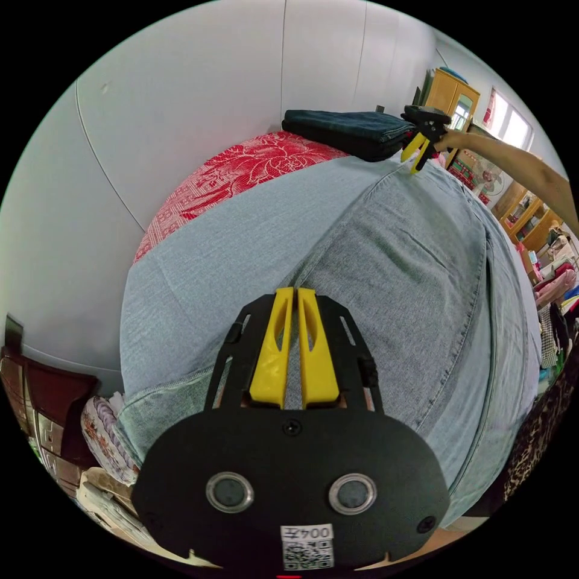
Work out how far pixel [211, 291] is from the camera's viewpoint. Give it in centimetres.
Its depth is about 18 centimetres.
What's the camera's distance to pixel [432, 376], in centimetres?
It's about 15 centimetres away.
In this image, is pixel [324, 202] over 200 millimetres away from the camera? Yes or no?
yes
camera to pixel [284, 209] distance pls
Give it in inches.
It's about 9 inches away.
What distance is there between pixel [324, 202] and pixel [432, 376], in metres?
Best guess: 0.29 metres.
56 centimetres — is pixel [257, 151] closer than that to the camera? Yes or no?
yes
